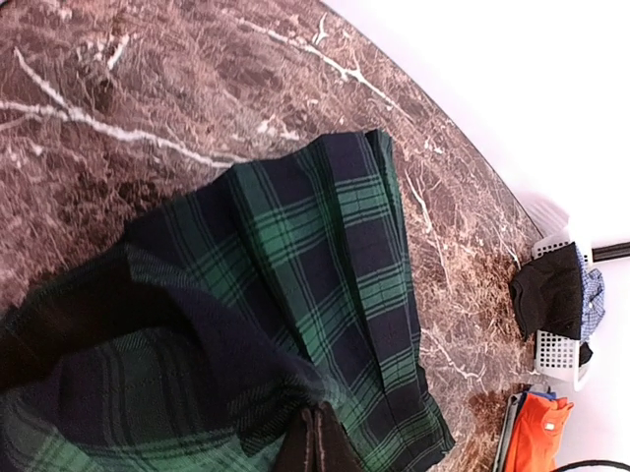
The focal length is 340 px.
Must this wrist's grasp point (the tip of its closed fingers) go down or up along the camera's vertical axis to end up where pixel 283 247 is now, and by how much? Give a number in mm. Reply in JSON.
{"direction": "up", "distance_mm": 46}

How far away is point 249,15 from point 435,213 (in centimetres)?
32.8

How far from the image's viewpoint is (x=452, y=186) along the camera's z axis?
1.492 feet

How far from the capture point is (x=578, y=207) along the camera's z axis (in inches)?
23.23

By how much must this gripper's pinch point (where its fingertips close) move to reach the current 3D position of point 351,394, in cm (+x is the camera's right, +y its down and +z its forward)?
(3.7, 8.4, 18.0)

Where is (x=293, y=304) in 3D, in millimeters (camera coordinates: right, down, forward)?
(-10, 51, 253)

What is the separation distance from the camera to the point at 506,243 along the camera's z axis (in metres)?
0.536

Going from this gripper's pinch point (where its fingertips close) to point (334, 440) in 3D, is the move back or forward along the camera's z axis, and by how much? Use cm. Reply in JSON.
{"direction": "back", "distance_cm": 2.3}

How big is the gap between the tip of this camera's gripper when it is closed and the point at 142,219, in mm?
178

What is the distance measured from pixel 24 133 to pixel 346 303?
0.294 meters

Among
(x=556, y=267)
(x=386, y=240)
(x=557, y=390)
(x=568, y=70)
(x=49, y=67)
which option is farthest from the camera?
(x=557, y=390)

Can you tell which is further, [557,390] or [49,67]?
[557,390]

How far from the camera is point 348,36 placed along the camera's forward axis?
389 millimetres

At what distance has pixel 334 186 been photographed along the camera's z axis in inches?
11.14

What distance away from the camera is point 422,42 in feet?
1.361

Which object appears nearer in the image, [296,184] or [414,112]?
[296,184]

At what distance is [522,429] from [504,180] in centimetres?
48.2

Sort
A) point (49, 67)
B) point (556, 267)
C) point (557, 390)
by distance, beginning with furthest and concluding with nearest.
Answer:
1. point (557, 390)
2. point (556, 267)
3. point (49, 67)

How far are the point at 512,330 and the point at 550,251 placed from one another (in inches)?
7.57

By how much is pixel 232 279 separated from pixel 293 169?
0.105m

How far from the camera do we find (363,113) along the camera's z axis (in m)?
0.372

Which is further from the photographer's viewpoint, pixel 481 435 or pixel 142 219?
pixel 481 435

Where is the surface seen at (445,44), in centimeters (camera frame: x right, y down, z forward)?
(20.0, -27.7, 40.3)

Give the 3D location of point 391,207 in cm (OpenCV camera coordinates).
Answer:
(8.3, -2.9, 32.4)

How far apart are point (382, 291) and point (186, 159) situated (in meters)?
0.199

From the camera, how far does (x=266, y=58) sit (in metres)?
0.307

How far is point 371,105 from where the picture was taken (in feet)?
1.257
